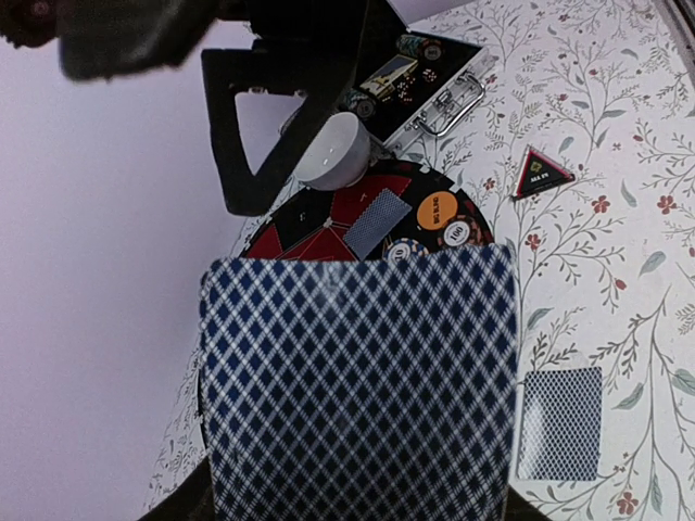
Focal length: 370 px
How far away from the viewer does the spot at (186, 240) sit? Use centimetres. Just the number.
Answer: 59.8
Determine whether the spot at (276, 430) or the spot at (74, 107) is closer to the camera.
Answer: spot at (276, 430)
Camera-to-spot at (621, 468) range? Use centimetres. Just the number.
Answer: 17.7
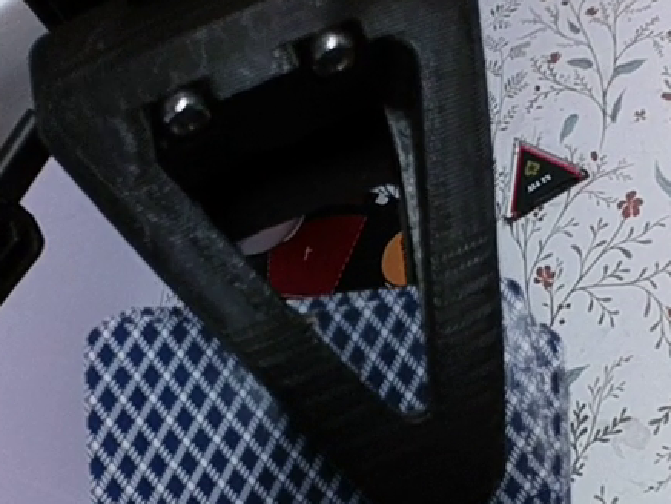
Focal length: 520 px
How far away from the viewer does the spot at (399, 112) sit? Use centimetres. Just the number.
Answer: 7.7
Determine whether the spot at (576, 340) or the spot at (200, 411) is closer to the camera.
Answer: spot at (200, 411)
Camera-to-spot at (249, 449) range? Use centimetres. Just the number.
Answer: 6.2
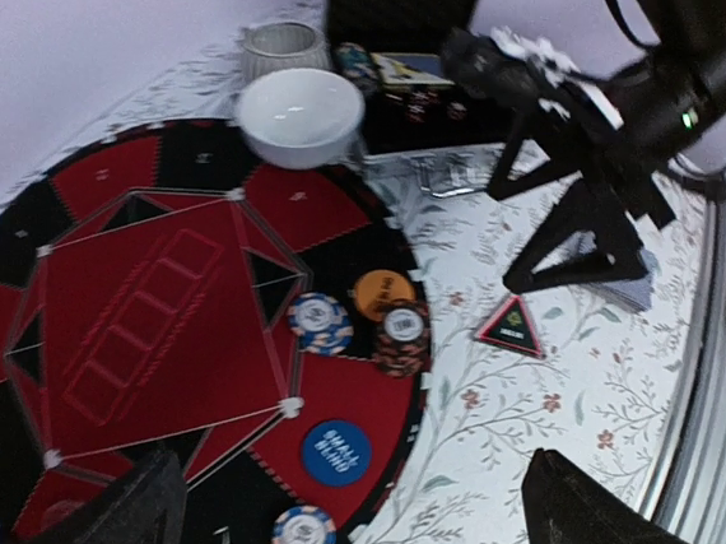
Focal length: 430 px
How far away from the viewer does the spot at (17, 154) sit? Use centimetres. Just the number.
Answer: 36.9
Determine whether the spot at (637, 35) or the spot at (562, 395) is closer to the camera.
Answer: spot at (562, 395)
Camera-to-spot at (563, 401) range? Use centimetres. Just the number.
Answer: 33.1
